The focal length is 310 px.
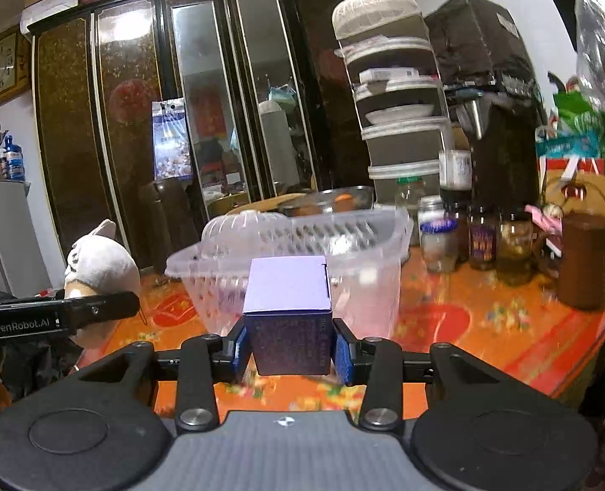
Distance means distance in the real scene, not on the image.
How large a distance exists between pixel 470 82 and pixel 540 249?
0.831 m

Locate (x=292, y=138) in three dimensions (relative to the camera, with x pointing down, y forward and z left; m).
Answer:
(-0.494, 1.385, 0.045)

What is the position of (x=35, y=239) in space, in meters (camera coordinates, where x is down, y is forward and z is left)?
(-0.045, 1.375, 1.595)

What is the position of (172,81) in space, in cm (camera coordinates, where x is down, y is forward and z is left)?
(-71.0, 113.6, 55.3)

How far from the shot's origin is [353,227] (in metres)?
0.434

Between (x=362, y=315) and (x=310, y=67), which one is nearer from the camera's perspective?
(x=362, y=315)

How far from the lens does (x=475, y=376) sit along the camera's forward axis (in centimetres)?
7.2

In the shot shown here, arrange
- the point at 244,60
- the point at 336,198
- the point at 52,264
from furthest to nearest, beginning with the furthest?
1. the point at 52,264
2. the point at 244,60
3. the point at 336,198

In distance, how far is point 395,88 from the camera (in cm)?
61.4

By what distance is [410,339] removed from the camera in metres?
0.334

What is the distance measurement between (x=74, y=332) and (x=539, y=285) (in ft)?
1.712

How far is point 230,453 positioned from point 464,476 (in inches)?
1.60

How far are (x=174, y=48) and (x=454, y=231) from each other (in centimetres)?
133.6

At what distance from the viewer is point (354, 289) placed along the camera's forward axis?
0.921 feet

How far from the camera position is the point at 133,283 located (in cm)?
19.4

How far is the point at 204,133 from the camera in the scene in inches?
48.53

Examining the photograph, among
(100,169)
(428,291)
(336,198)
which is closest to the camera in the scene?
(428,291)

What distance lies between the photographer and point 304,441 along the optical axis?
5.0cm

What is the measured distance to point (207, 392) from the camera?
65 millimetres

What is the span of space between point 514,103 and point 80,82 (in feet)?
4.972

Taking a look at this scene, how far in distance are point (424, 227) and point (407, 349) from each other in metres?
0.239

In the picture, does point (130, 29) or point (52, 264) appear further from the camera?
point (52, 264)

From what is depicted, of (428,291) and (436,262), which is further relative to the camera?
(436,262)
